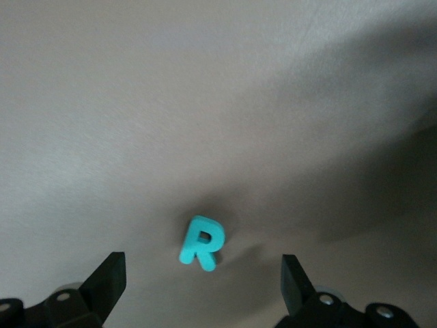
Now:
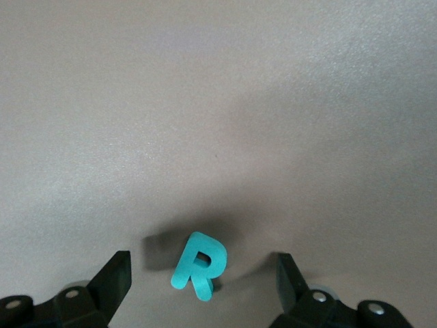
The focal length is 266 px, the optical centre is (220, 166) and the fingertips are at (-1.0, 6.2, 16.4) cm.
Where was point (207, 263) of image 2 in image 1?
[208, 240]
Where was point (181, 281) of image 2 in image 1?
[188, 257]
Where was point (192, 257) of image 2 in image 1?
[195, 237]
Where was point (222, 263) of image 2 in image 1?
[221, 239]
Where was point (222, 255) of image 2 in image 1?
[221, 232]
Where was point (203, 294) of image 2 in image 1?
[207, 266]
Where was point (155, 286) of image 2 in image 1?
[163, 260]
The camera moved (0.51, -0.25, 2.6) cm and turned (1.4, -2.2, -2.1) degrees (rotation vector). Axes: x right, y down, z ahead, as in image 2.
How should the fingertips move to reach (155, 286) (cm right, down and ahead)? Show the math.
Match in image 1: (163, 260)
Lens distortion: small
Without the rotation = (163, 260) rotated by (-1.4, 2.2, 2.1) degrees = (170, 265)
Shift in y = 265 - 286 = -21 px
Pixels from centre = 265 - 166 = 99 px
Depth = (focal length * move down - pixels from centre * move ahead) / shift = (266 * (-0.25) - 99 * 2.6) / (-21) = (-66.5 - 257.4) / (-21) = -323.9 / (-21) = 15.4 cm
Right of the camera = (x - centre x) * depth / focal length = (155 - 220) * 15.4 / 266 = -3.8 cm
Down from the camera = (y - centre y) * depth / focal length = (286 - 166) * 15.4 / 266 = 6.9 cm
Offset = (right, down, depth) - fingertips = (-3.8, 6.9, 15.4) - (-1.0, 6.2, 16.4) = (-2.8, 0.7, -1.0) cm
Between the fingers? maybe
